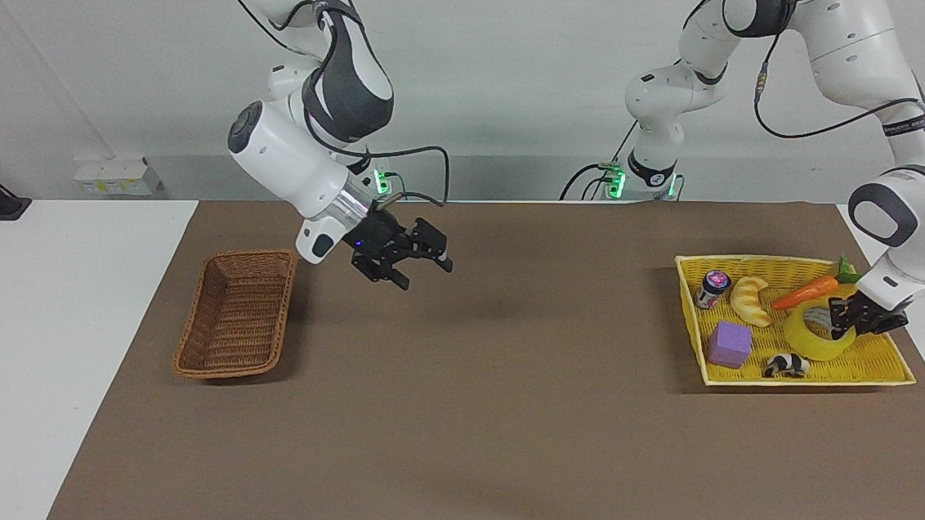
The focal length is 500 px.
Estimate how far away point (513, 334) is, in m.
1.02
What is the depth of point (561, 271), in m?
1.13
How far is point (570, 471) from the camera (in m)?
0.86
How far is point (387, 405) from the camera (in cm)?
92.9
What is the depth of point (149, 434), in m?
0.89
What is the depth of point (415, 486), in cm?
83.8
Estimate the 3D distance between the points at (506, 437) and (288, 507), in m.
0.38
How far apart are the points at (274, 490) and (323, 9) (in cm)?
73.4
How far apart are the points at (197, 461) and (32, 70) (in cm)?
155.2
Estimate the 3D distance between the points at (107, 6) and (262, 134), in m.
1.37
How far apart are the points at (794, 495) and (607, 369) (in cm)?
36.8
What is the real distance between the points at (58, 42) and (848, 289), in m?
2.25
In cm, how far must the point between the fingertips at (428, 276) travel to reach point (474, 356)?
24.4
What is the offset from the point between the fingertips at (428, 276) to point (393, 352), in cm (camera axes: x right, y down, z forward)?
-9.2, 14.4, 18.2
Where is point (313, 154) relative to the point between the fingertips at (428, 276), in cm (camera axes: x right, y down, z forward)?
-11.7, -14.2, -19.8
